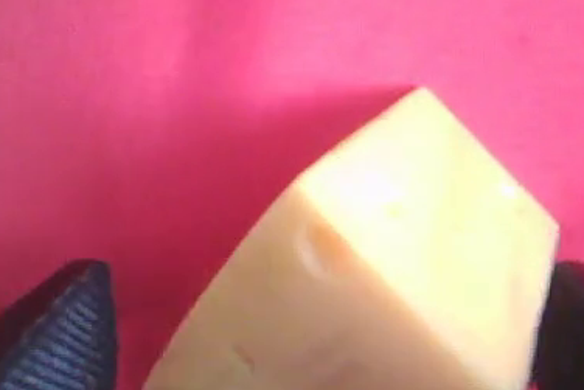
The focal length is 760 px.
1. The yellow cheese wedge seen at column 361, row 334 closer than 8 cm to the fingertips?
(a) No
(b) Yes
(b) Yes
